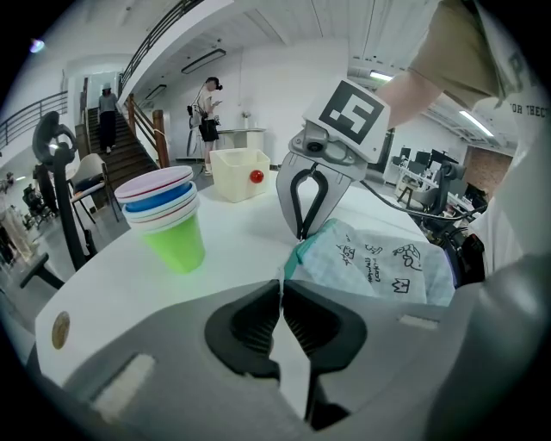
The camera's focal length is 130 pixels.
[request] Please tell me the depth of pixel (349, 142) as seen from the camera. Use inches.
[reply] It's about 4.7 in away.
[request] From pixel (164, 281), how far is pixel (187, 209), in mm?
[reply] Somewhere around 106 mm.
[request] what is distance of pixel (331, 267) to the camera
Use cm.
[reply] I'd estimate 13.3 cm.
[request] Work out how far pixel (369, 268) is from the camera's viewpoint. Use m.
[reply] Pixel (369, 268) sits about 0.126 m away.
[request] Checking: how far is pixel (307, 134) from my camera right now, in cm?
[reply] Looks like 12.6 cm.
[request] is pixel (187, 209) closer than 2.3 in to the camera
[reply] Nope
